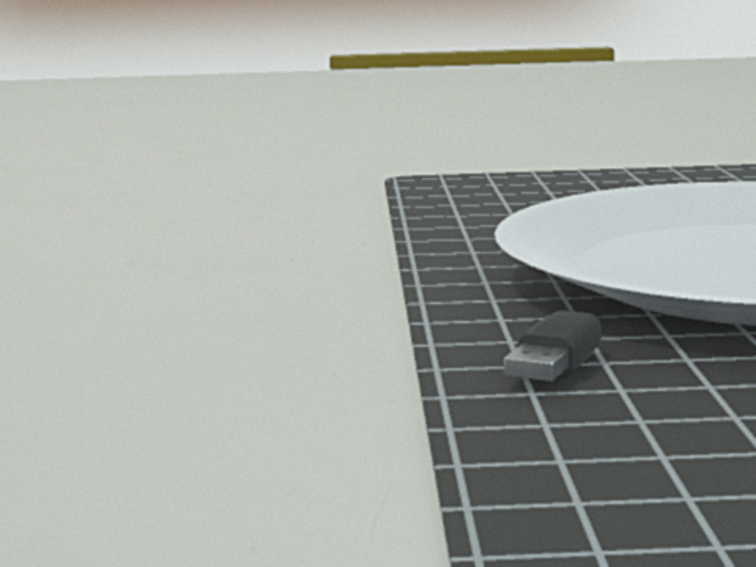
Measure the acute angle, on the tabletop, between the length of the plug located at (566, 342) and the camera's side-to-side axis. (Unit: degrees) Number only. 63
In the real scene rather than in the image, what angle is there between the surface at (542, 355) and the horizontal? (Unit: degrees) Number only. 2
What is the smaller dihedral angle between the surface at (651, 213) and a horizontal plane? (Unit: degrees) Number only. 26
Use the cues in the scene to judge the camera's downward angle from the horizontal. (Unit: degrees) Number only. 14
